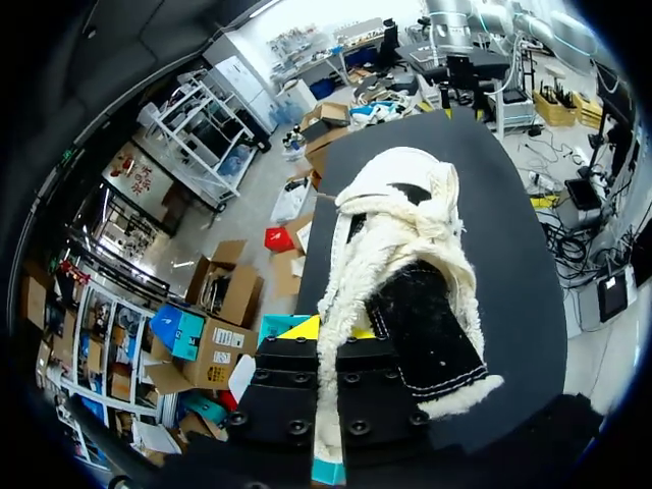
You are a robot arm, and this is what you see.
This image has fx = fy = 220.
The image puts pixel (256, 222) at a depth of 2.4 m.
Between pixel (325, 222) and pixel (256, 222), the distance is 1.9 m.
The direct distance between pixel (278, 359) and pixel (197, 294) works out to 2.0 m.
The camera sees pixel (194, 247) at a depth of 3.0 m.
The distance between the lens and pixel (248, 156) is 3.2 m.
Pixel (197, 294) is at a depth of 1.7 m.
